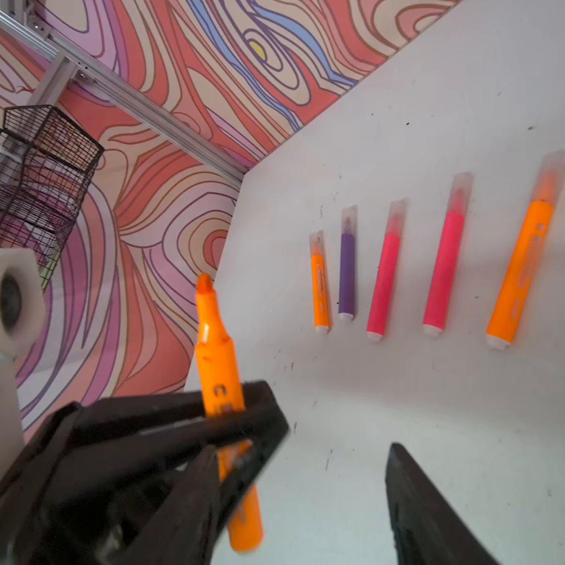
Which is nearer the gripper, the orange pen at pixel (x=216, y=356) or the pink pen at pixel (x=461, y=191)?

The orange pen

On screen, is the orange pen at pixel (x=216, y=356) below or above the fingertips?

Above

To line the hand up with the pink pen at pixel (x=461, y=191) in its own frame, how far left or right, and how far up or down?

Right 146 mm; up 30 mm

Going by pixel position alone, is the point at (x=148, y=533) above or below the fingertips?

Below

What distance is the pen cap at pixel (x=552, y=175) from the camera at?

Roughly 223 mm

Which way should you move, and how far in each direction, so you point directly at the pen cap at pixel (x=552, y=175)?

Right 184 mm; up 50 mm

